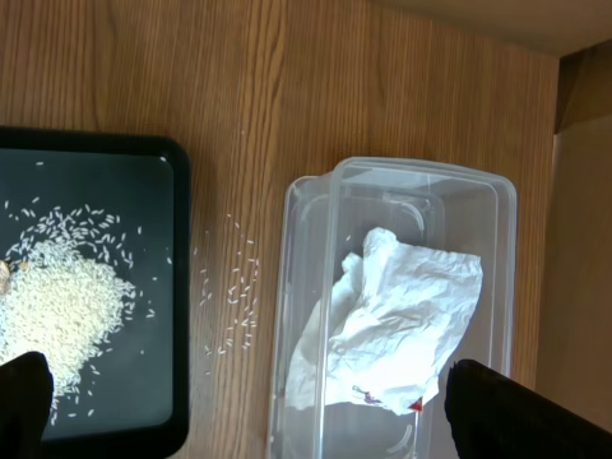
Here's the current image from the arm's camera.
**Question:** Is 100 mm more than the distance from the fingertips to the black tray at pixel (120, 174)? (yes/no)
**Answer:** No.

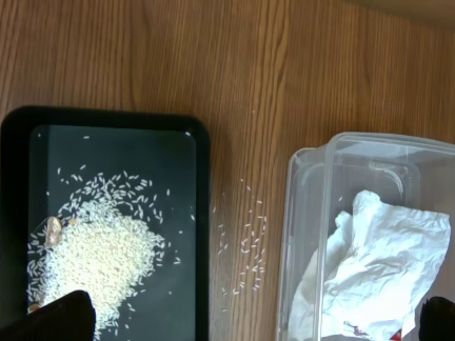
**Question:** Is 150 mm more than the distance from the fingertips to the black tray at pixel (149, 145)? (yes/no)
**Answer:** No.

